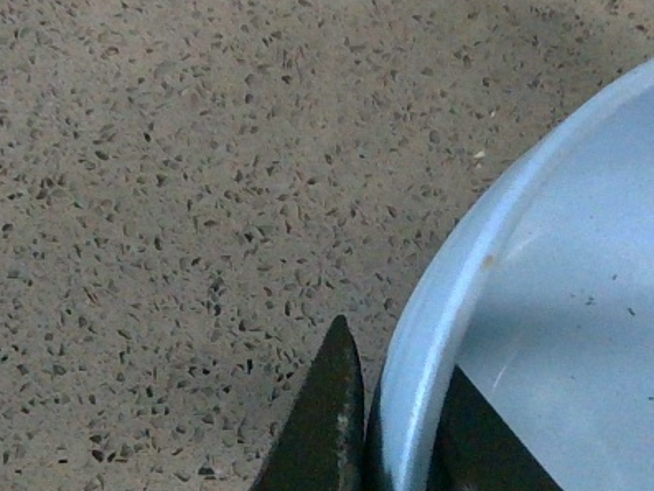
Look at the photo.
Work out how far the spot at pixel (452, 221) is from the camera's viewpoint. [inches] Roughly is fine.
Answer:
6 inches
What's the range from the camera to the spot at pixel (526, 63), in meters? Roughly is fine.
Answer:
0.17 meters
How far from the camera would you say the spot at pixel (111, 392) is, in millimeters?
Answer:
137 millimeters
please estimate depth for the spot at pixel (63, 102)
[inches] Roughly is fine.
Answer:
6 inches
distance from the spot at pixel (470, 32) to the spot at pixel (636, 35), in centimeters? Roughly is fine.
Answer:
5 centimeters
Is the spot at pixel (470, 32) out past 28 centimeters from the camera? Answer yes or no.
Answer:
no
